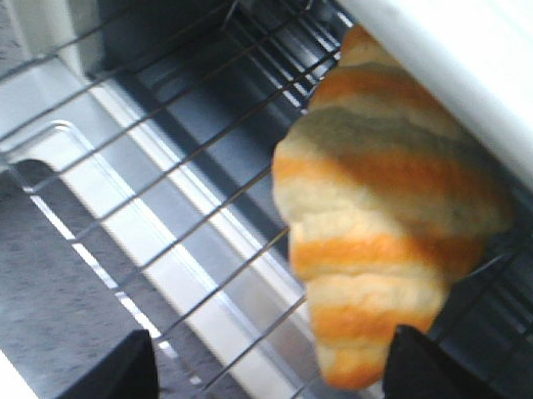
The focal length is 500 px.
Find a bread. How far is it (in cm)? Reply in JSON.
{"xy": [391, 198], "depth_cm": 16.3}
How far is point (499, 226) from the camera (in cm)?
17.8
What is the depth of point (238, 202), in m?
0.234
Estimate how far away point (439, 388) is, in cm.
8.6
